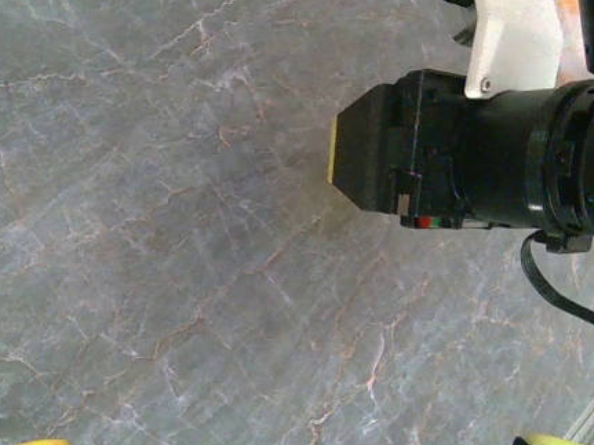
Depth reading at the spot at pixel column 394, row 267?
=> 0.348 metres
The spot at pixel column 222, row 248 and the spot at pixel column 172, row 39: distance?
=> 0.108 metres
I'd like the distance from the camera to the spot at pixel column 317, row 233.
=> 0.313 metres
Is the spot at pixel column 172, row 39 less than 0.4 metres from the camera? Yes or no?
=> yes
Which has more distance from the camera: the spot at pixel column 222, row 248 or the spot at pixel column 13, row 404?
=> the spot at pixel column 222, row 248
